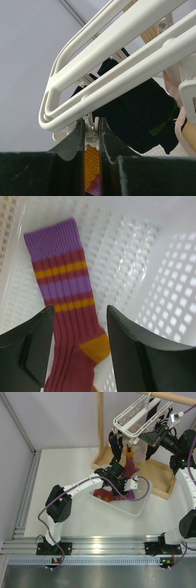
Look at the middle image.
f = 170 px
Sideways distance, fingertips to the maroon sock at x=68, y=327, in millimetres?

left 17

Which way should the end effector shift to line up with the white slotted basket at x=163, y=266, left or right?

right

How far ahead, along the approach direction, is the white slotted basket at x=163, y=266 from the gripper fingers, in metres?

0.069

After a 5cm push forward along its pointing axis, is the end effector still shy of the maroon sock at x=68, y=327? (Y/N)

N

